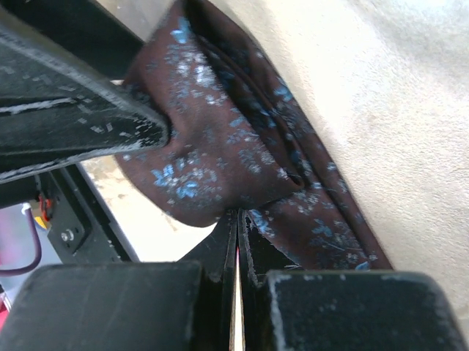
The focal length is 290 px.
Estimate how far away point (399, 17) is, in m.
0.11
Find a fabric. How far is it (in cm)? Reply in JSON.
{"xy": [245, 149], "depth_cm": 11.3}
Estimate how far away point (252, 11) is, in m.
0.14
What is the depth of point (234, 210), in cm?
13.5
